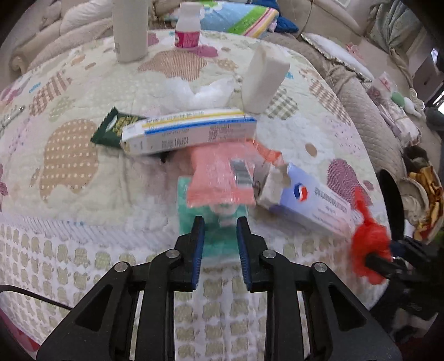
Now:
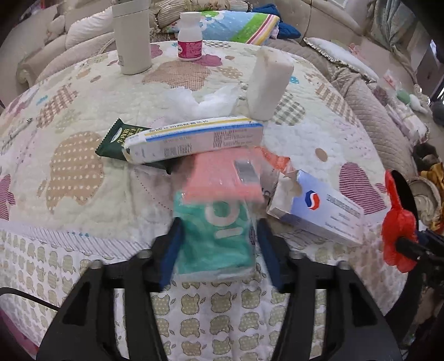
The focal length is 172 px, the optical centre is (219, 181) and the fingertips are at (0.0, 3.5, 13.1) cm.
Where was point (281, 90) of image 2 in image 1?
[276, 86]
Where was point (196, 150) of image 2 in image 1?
[192, 143]
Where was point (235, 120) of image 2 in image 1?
[230, 114]
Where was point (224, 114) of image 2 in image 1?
[219, 106]
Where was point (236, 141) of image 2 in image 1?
[231, 135]
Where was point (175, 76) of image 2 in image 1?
[171, 66]
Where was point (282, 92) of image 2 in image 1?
[277, 87]
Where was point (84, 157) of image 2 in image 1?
[78, 145]
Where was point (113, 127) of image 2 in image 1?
[108, 116]
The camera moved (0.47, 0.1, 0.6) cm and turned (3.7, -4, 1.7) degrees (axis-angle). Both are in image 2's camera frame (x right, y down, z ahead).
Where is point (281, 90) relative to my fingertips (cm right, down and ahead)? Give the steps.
Match in image 1: (276, 86)
Lens distortion: too large to triangulate
Estimated depth ≈ 16.6 cm
Right of the camera ≈ 7.0 cm
Down from the camera ≈ -10.3 cm
From the fingertips = (right, down, depth) - fingertips = (7.0, -10.3, 16.6) - (0.0, 3.5, 13.1) = (7.0, -13.8, 3.5) cm
Between the fingers? no
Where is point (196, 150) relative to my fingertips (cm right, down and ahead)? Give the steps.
Match in image 1: (192, 143)
Lens distortion: small
Without the rotation = (192, 143) rotated by (-3.7, 4, -1.7) degrees = (204, 155)
Shift in x = 204 - 196 = 8 px, too small to triangulate
Estimated depth ≈ 13.7 cm
Right of the camera = (x - centre x) · depth / focal length = (196 - 219) · 13.7 / 172 = -1.8 cm
Down from the camera = (y - centre y) · depth / focal length = (150 - 181) · 13.7 / 172 = -2.5 cm
From the fingertips = (right, down, depth) - fingertips = (-1.8, -2.5, 13.7) - (0.0, 3.5, 13.1) = (-1.8, -6.0, 0.6) cm
Between the fingers? no
